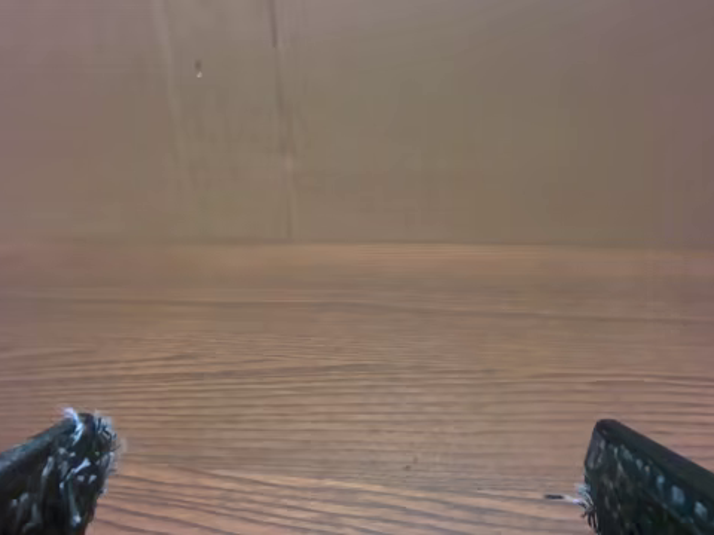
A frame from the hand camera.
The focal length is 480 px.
1. what is distance of the surface at 21,299 to the camera
54.3 centimeters
2. Order the surface at 30,369 and the surface at 637,39 by distance to the camera: which is closest?
the surface at 30,369
3. am i right that the surface at 8,351 is further from camera than the surface at 554,262
no
4. In this image, is the surface at 671,242 over 120 centimeters away from the camera?
no
5. Depth of the surface at 558,275 from the viewer?
53.9 centimeters
